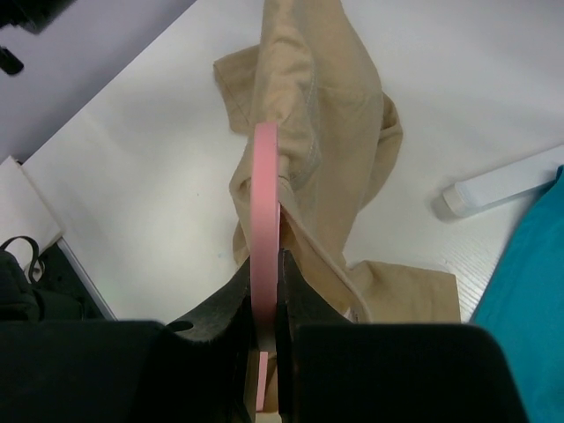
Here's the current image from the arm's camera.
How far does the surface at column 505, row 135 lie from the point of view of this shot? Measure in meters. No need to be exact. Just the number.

0.35

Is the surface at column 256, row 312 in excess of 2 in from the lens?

Yes.

